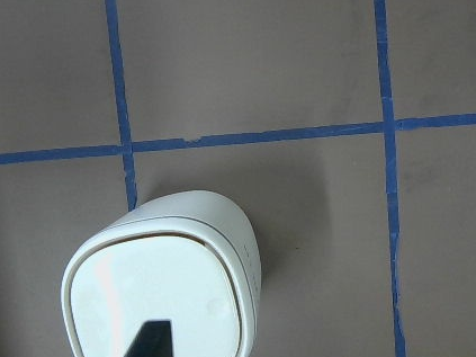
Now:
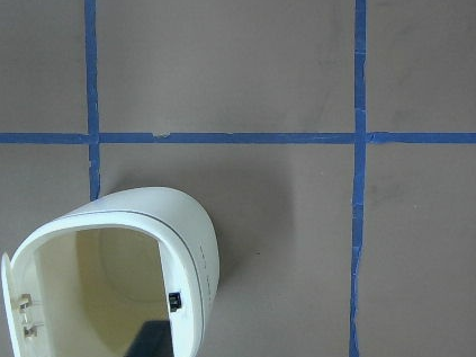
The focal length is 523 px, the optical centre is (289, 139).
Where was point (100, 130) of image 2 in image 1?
[132, 139]
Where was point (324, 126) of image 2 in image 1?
[352, 117]
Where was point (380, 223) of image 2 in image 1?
[416, 209]
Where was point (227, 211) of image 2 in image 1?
[263, 209]
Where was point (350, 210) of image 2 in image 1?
[384, 198]
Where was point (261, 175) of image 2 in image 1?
[294, 170]
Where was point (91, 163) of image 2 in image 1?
[126, 174]
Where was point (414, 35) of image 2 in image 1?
[435, 19]
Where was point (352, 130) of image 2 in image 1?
[381, 118]
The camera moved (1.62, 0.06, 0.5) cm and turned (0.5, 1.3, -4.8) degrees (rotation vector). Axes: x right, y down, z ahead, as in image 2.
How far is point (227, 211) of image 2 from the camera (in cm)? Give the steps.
Match in image 1: (263, 209)
Lens distortion: small
Corrected for the turn = (263, 209) rotated by (-0.5, -1.3, 4.8) degrees = (245, 211)
Disparity in x = 245 - 227 = 18 px
Pixels from centre = 245 - 289 = -44 px
Depth = (focal length * move right - pixels from centre * move ahead) / disparity = (523 * 1.62 - (-44) * 0.5) / 18 = (847.26 - (-22)) / 18 = 869.26 / 18 = 48.3 cm
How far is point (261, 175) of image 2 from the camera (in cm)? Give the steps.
Match in image 1: (294, 170)
Lens distortion: small
Corrected for the turn = (294, 170) rotated by (-0.5, -1.3, 4.8) degrees = (279, 174)
Disparity in x = 279 - 261 = 18 px
Pixels from centre = 279 - 289 = -10 px
Depth = (focal length * move right - pixels from centre * move ahead) / disparity = (523 * 1.62 - (-10) * 0.5) / 18 = (847.26 - (-5)) / 18 = 852.26 / 18 = 47.3 cm
